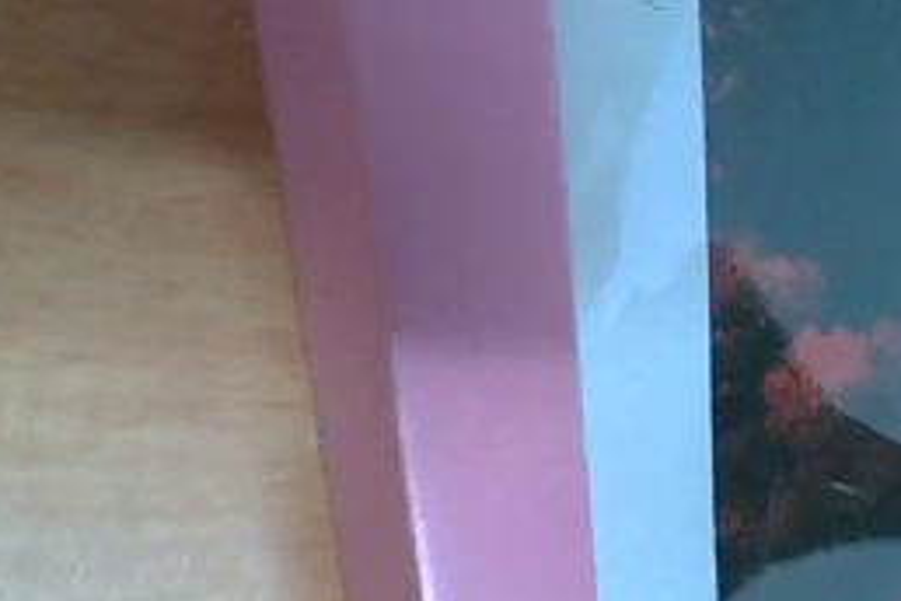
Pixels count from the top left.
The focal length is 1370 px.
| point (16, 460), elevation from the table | 0.0 cm. |
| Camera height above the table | 12.1 cm. |
